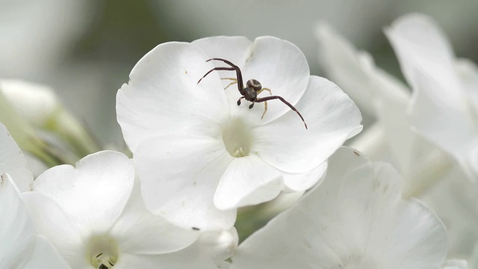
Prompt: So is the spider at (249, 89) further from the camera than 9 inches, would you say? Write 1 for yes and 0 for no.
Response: 0

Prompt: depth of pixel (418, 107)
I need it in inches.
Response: 6.0 inches

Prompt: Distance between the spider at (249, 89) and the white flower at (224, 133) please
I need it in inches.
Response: 0.2 inches

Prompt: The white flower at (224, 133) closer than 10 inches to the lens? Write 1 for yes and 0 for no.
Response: 1

